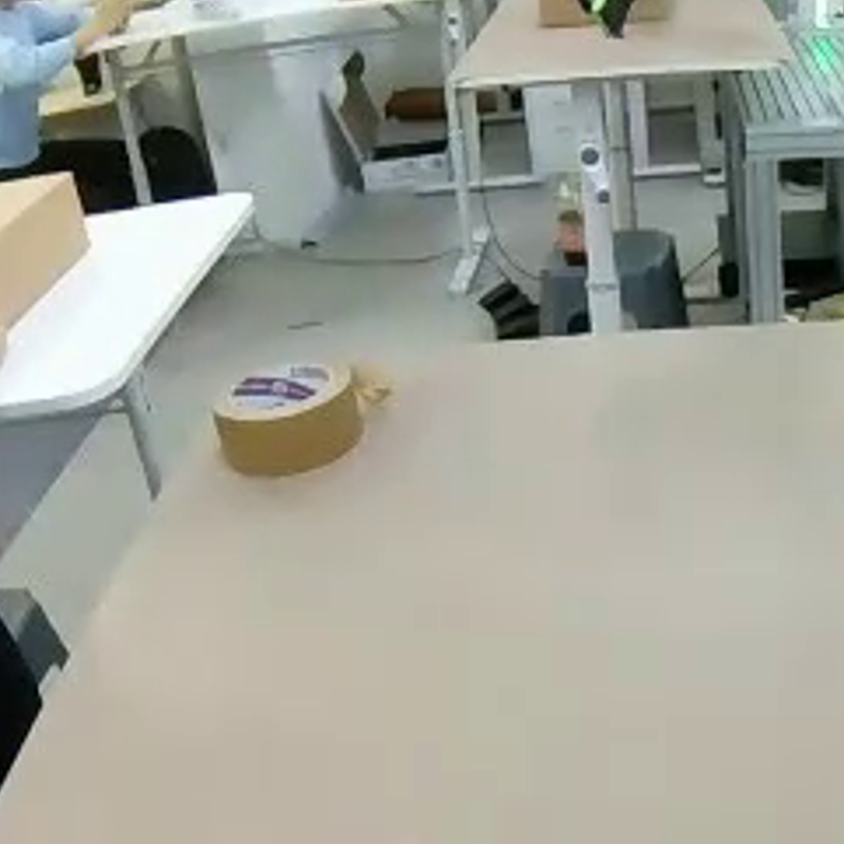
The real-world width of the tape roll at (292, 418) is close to 0.107 m.
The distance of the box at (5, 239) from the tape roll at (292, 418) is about 0.631 m.
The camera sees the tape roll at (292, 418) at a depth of 0.898 m.
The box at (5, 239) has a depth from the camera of 1.289 m.
